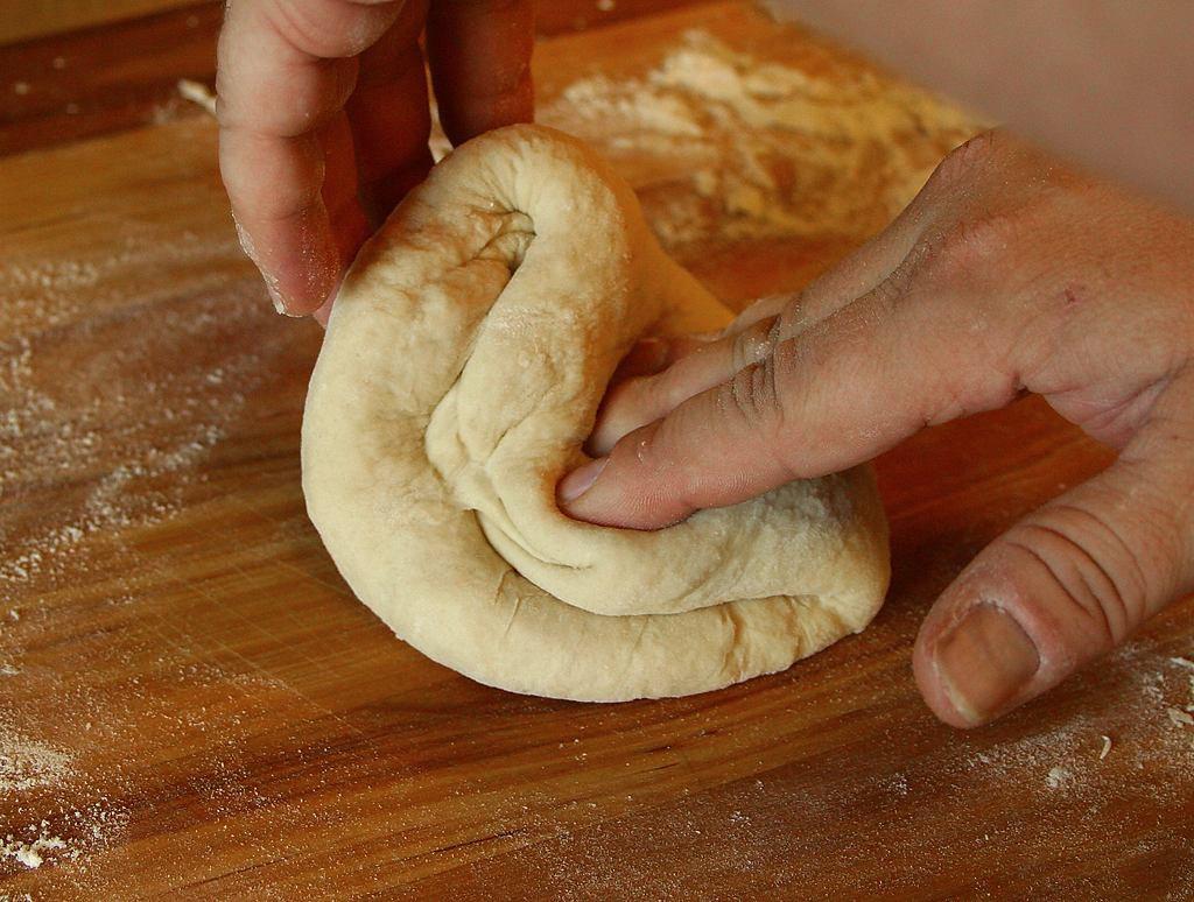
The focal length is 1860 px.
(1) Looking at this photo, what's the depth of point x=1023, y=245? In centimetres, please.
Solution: Its depth is about 30.8 cm.
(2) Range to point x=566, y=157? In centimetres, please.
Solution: 36.7 cm or so.
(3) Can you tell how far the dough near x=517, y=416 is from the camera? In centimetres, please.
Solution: Roughly 36.1 cm from the viewpoint.
